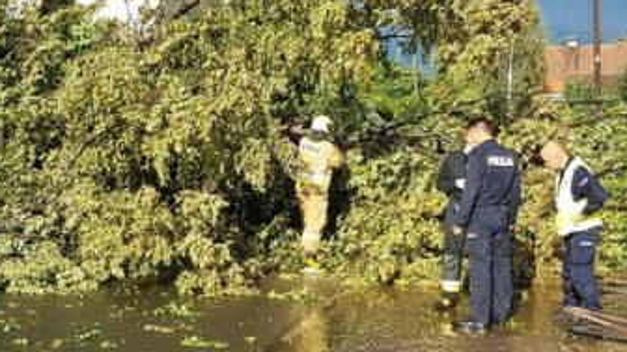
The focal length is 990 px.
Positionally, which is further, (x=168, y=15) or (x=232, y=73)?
(x=168, y=15)

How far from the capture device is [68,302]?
9.28 m

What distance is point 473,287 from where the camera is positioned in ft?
27.3

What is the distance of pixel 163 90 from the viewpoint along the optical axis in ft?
34.9

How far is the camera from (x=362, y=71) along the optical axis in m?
11.7

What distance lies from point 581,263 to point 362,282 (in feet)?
8.34

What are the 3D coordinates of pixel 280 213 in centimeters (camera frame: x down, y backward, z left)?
(46, -1217, 40)

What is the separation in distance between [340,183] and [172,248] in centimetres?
328

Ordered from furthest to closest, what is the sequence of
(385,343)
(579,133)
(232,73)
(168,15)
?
(579,133) > (168,15) > (232,73) > (385,343)

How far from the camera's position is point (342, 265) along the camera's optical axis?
434 inches

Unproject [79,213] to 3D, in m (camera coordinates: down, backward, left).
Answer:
(0.38, -10.07, 2.40)

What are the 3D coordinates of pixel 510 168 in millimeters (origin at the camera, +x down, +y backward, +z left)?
(-62, -8416, -1662)

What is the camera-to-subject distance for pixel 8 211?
10.6 metres

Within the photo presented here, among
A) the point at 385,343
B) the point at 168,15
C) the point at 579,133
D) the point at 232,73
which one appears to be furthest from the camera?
the point at 579,133

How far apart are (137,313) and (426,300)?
283cm

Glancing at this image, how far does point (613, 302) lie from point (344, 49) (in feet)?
13.8

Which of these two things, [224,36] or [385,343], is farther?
[224,36]

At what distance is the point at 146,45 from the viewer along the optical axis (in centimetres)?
1206

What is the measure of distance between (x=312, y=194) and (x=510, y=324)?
11.0ft

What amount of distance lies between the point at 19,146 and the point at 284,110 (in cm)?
360

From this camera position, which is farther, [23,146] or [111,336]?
[23,146]

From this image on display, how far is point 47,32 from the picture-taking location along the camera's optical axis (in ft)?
39.9

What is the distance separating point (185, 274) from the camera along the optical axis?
9.86m
